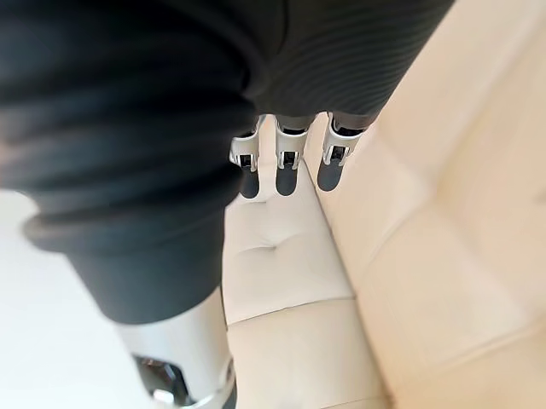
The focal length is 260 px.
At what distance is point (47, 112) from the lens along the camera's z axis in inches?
1.61

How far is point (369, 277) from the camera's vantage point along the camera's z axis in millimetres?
546

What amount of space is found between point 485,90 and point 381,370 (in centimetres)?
49.7

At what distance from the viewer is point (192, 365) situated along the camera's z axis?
7.3cm

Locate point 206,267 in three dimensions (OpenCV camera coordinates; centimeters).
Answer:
(-1.5, 1.3, 6.6)

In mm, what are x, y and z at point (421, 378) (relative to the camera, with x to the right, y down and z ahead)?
(238, 250, 394)

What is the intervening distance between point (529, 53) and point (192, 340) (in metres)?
0.383

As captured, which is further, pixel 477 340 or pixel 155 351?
pixel 477 340

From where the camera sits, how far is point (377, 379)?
51.2 cm

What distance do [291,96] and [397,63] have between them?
2.9 cm

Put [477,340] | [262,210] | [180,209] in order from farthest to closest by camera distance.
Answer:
[262,210] > [477,340] > [180,209]

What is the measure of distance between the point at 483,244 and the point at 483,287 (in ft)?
0.163

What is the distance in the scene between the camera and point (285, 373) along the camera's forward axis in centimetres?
56.4

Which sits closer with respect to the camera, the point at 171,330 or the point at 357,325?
the point at 171,330

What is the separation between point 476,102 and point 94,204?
40.6 cm

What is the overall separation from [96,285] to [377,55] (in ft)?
0.284

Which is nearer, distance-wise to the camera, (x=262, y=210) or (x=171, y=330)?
(x=171, y=330)

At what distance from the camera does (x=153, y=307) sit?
0.207 feet

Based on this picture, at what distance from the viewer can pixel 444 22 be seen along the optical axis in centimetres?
34.9

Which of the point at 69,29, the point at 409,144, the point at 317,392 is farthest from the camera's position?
the point at 317,392

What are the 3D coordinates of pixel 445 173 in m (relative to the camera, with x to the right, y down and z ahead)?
(0.247, -0.057, 0.355)

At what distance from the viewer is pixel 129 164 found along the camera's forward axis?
4.8cm

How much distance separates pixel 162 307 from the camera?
2.50 inches
